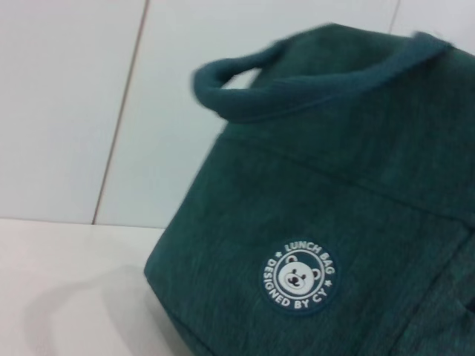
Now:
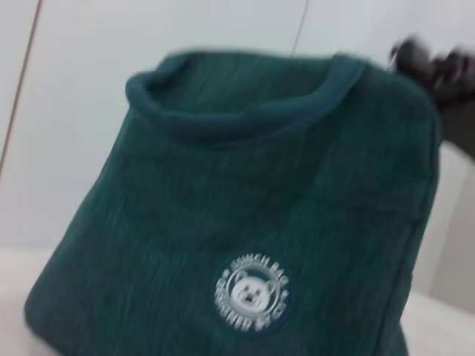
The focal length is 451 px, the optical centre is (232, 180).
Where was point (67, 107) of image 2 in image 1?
[173, 90]
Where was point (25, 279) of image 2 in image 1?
[133, 250]
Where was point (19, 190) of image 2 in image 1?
[128, 167]
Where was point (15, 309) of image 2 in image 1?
[127, 275]
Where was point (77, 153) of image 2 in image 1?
[179, 134]
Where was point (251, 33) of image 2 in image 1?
[351, 15]
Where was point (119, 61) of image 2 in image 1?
[221, 46]
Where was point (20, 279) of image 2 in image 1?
[128, 249]
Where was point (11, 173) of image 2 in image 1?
[122, 151]
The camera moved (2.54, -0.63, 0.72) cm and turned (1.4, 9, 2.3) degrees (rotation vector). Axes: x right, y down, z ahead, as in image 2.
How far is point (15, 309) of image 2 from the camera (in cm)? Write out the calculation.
Same point in image 1: (127, 275)
Lens distortion: small
With the camera's turn undone = (127, 275) rotated by (-1.4, -9, -2.3) degrees = (52, 298)
Shift in x = 52 - 15 = 37 px
Pixels from centre = 52 - 232 = -180 px
Depth = (focal length * move right - pixels from centre * move ahead) / shift = (451 * 2.54 - (-180) * 0.72) / 37 = (1145.54 - (-129.6)) / 37 = 1275.14 / 37 = 34.5 cm
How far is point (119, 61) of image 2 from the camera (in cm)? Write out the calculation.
Same point in image 1: (221, 46)
Lens distortion: small
With the camera's turn undone = (221, 46) rotated by (-1.4, -9, -2.3) degrees = (144, 58)
Shift in x = 144 - 119 = 25 px
Pixels from centre = 144 - 232 = -88 px
Depth = (focal length * move right - pixels from centre * move ahead) / shift = (451 * 2.54 - (-88) * 0.72) / 25 = (1145.54 - (-63.36)) / 25 = 1208.9 / 25 = 48.4 cm
